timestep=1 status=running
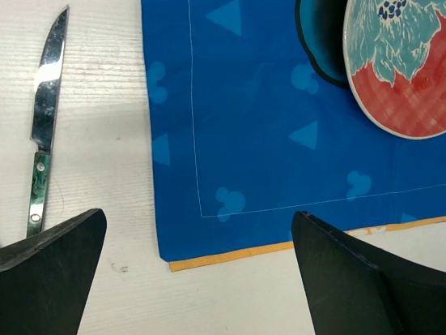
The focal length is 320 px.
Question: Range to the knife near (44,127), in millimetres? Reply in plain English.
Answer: Along the camera's viewing axis, the knife near (44,127) is 260 mm out.

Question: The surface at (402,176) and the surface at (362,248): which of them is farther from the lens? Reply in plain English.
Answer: Comparing the surface at (402,176) with the surface at (362,248), the object at greater depth is the surface at (402,176).

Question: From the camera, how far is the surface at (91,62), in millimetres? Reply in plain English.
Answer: The z-distance from the camera to the surface at (91,62) is 263 mm.

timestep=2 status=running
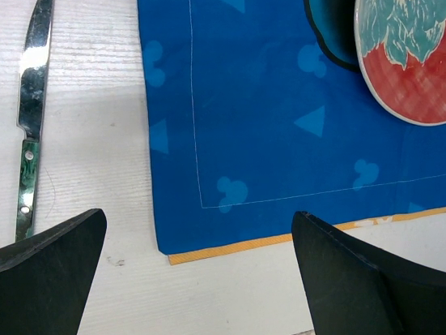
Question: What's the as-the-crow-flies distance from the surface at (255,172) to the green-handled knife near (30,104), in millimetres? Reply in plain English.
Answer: The green-handled knife near (30,104) lies at a distance from the surface at (255,172) of about 202 mm.

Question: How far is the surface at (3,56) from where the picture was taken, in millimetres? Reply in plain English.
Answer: The surface at (3,56) has a depth from the camera of 228 mm.

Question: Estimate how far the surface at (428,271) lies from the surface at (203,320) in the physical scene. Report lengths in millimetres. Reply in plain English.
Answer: The segment joining the surface at (203,320) and the surface at (428,271) has a length of 304 mm.

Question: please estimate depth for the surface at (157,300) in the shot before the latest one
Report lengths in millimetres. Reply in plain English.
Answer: The camera sees the surface at (157,300) in the shot before the latest one at a depth of 325 mm.

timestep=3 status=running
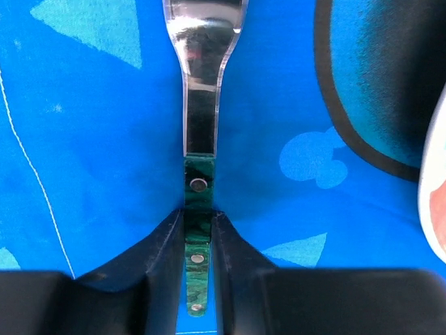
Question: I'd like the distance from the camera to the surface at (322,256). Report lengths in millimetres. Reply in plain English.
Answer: The distance from the camera to the surface at (322,256) is 172 mm.

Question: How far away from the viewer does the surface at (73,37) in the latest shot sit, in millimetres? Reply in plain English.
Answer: The surface at (73,37) in the latest shot is at a depth of 100 mm.

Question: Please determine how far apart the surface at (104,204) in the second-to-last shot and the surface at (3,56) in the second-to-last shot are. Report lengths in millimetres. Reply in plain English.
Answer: The Euclidean distance from the surface at (104,204) in the second-to-last shot to the surface at (3,56) in the second-to-last shot measures 136 mm.

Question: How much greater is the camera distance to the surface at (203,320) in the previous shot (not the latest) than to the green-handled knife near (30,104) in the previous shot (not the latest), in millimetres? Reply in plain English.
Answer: The distance from the camera to the surface at (203,320) in the previous shot (not the latest) exceeds that to the green-handled knife near (30,104) in the previous shot (not the latest) by 100 mm.

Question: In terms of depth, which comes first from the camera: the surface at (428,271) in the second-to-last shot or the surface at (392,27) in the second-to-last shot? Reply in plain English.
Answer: Of the two, the surface at (428,271) in the second-to-last shot and the surface at (392,27) in the second-to-last shot, the one nearest the camera is the surface at (428,271) in the second-to-last shot.

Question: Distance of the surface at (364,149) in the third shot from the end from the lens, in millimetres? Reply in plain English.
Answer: The surface at (364,149) in the third shot from the end is at a depth of 362 mm.

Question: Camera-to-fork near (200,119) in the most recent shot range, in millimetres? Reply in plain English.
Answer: From where the picture was taken, the fork near (200,119) in the most recent shot is about 113 mm away.

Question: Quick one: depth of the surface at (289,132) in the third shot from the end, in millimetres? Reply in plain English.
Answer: From where the picture was taken, the surface at (289,132) in the third shot from the end is about 330 mm away.

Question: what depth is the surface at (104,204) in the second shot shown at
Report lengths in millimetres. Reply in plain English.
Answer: The distance between the lens and the surface at (104,204) in the second shot shown is 276 mm.

